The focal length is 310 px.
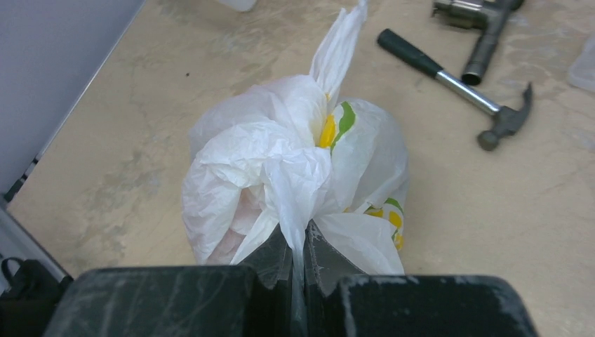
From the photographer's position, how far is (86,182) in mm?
416

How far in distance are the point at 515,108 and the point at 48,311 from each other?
0.512m

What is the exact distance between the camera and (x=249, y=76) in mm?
379

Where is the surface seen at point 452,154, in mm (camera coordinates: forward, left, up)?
(272, -134, 17)

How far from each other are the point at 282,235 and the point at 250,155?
7.3cm

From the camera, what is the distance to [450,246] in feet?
0.821

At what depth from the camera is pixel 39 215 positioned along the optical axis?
16.78 inches

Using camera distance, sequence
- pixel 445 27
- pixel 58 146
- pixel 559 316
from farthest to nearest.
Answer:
pixel 58 146, pixel 445 27, pixel 559 316

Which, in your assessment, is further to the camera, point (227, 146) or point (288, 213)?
point (227, 146)

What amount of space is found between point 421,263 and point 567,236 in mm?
107

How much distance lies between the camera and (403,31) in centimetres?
32.8

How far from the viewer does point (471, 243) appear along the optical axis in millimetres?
246

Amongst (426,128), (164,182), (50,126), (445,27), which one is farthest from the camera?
(50,126)

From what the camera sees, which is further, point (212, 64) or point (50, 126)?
point (50, 126)

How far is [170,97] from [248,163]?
303 millimetres

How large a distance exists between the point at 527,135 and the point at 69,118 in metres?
0.605

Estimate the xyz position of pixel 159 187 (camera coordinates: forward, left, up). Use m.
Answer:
(0.370, 0.175, -0.018)

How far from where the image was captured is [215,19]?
43.5 centimetres

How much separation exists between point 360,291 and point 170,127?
410mm

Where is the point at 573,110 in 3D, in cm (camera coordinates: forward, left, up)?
(25.2, -22.6, 5.2)

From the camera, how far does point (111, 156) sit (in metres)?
0.415

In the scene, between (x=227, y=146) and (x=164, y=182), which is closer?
(x=227, y=146)

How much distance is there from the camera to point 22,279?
0.378 metres
